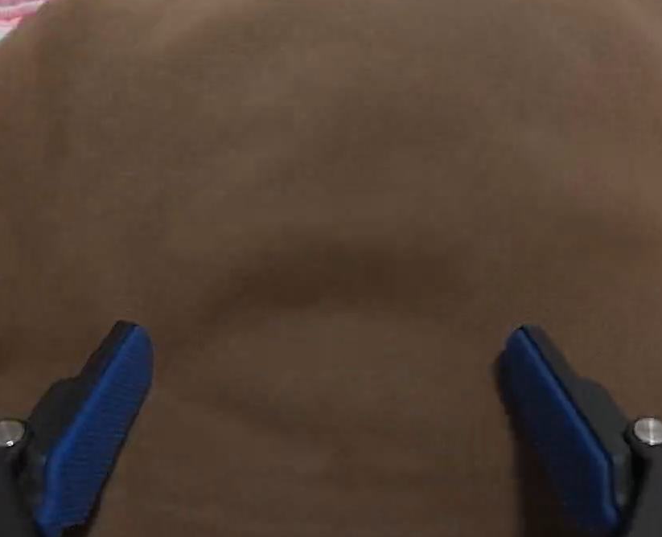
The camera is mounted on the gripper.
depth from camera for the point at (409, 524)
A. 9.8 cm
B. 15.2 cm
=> A
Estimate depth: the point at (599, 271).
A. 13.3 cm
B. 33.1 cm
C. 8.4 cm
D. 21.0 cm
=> A
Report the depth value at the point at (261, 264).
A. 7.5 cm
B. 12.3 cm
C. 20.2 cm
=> B
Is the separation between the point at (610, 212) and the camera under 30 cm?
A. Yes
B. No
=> A
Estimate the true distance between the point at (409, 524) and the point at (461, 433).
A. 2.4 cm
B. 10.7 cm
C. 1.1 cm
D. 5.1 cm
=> A
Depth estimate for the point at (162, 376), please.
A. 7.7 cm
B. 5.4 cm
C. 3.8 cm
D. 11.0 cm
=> D
